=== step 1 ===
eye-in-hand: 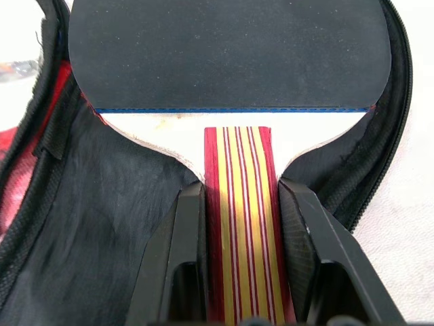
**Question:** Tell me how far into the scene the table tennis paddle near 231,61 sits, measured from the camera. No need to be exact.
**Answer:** Roughly 12 centimeters.

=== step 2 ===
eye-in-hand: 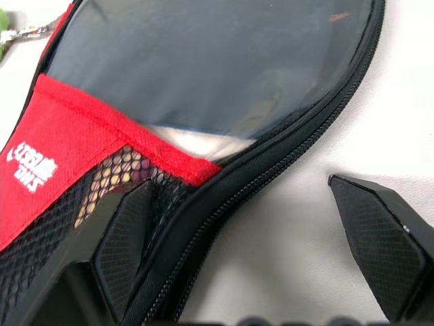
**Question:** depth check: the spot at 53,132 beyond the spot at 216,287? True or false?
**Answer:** True.

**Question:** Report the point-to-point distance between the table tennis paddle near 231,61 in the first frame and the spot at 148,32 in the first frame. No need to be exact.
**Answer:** Roughly 4 centimeters.

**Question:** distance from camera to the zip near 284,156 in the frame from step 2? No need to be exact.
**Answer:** Roughly 9 centimeters.

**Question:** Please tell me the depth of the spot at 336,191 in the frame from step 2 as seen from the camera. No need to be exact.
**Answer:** Roughly 9 centimeters.

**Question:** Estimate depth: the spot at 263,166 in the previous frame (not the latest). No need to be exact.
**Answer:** Roughly 9 centimeters.

